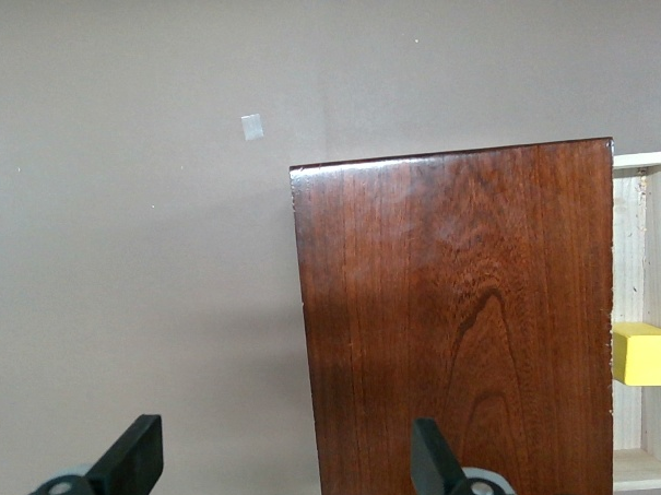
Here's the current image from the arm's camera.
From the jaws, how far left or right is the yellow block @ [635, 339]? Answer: 31.3 centimetres right, more or less.
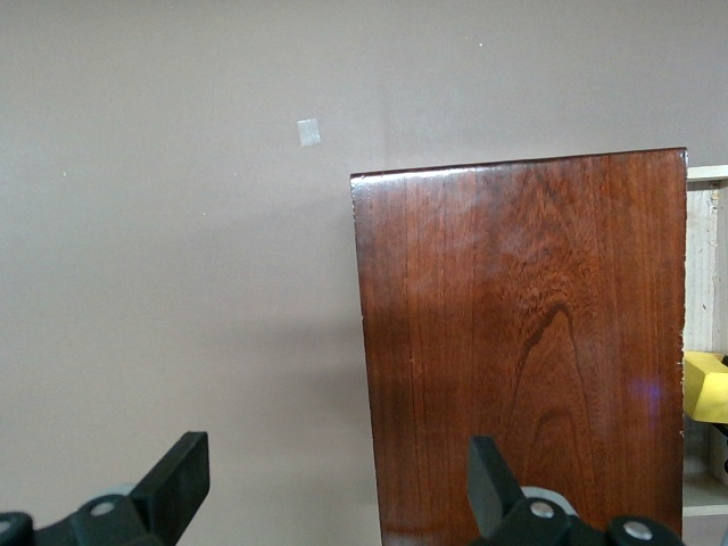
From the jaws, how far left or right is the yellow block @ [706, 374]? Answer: 31.4 centimetres right, more or less.
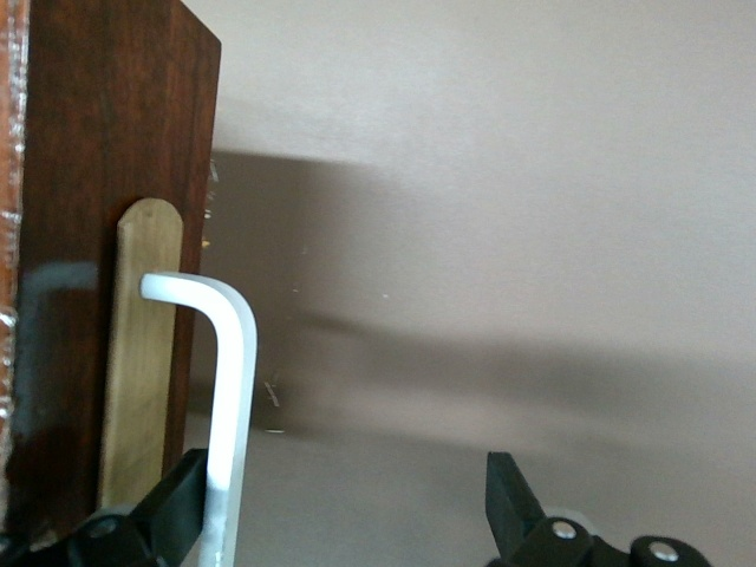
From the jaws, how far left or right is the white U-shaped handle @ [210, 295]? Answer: 3.8 centimetres left, more or less.
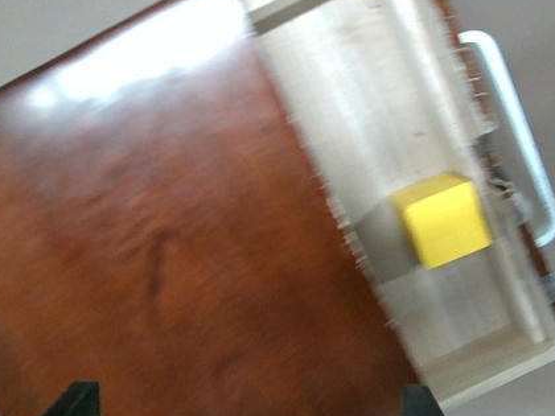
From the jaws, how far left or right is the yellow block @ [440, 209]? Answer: 11.8 centimetres right, more or less.
